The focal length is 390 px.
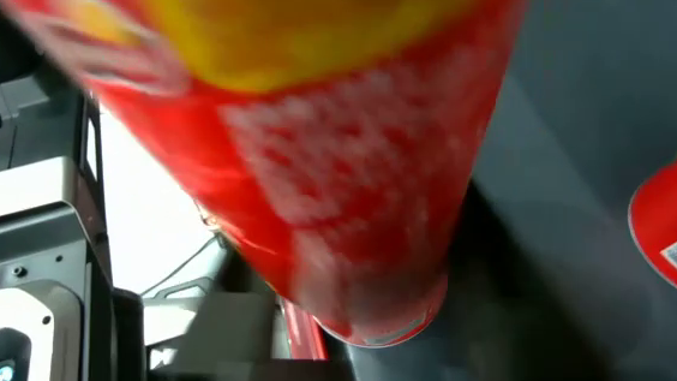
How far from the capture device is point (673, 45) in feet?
0.747

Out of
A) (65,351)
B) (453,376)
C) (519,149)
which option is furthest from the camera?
(65,351)

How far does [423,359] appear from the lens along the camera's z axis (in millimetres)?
165

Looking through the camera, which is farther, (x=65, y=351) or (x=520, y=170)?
(x=65, y=351)

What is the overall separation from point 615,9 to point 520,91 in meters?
0.094

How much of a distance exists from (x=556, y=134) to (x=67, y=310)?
1.237ft

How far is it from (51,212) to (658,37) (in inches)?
18.58

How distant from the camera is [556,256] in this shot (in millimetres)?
177

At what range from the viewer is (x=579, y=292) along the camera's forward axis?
0.553 feet

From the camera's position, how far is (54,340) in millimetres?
300

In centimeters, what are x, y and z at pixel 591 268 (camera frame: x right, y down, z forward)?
(11.0, 3.4, 17.3)

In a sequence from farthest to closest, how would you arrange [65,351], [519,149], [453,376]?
1. [65,351]
2. [519,149]
3. [453,376]

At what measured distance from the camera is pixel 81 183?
1.204 ft

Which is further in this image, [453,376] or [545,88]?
[545,88]

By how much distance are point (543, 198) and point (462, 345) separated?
0.080 metres

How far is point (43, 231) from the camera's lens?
0.347 m

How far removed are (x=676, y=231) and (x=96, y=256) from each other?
412mm

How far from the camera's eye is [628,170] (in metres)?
0.194

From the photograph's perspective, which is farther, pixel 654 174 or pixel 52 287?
pixel 52 287

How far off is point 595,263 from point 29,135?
479 millimetres

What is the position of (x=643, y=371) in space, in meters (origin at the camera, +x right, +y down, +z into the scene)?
(0.116, 0.069, 0.152)

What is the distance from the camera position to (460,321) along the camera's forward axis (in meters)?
0.170

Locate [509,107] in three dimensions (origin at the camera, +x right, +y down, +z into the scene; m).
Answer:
(0.095, -0.046, 0.219)
